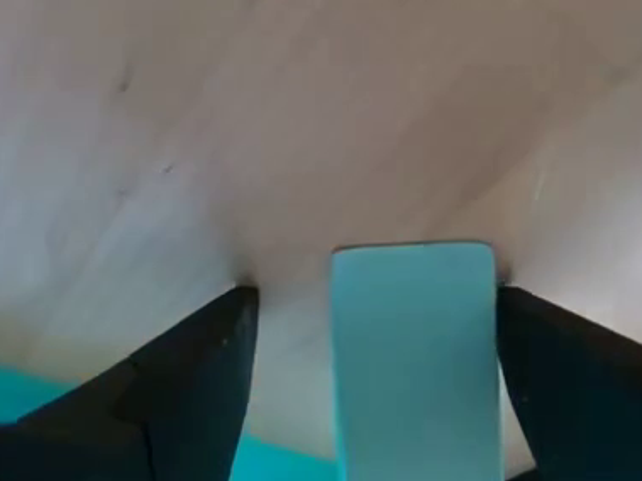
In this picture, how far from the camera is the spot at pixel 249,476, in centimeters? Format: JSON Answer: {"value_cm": 13.4}
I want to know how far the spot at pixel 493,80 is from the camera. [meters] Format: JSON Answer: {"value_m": 0.074}
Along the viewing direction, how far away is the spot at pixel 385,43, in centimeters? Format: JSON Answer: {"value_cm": 6.9}
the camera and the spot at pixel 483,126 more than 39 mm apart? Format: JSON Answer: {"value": true}
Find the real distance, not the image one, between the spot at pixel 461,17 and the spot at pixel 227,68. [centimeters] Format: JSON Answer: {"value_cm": 3.0}
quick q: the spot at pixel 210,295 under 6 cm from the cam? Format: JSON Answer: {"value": false}
